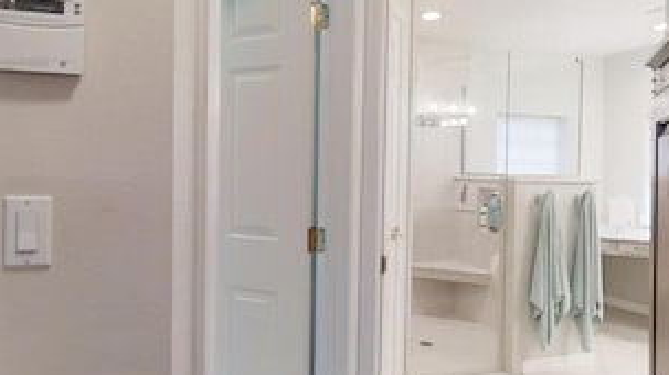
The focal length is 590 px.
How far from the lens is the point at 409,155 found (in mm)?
3203

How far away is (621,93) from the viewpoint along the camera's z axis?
18.4 feet

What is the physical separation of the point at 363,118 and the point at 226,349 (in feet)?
3.25

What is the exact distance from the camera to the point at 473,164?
17.8ft

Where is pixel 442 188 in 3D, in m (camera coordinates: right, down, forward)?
(0.86, 0.00, 4.90)

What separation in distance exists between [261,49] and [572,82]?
4463mm

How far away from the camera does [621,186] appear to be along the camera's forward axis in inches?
221

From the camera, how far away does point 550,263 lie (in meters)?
3.97

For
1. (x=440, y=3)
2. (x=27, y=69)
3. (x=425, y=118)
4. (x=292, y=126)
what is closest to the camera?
(x=27, y=69)

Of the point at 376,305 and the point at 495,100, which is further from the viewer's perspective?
the point at 495,100

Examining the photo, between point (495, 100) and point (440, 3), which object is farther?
point (495, 100)

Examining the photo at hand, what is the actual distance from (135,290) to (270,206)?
101 centimetres

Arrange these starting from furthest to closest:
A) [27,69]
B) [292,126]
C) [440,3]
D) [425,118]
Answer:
[425,118], [440,3], [292,126], [27,69]

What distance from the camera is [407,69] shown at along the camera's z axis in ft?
10.1

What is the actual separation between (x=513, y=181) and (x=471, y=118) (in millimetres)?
1464

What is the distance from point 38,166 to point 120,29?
0.28 metres

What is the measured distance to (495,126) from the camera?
5.60m

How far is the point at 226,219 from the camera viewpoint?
212cm

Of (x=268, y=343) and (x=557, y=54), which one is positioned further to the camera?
(x=557, y=54)

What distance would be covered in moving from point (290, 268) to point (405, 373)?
178 cm

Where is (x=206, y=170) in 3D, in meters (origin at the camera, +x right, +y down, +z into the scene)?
(-0.25, -0.03, 1.13)

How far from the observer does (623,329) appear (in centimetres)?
502

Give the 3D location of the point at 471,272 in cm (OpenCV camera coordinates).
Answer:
(91, 57, 413)
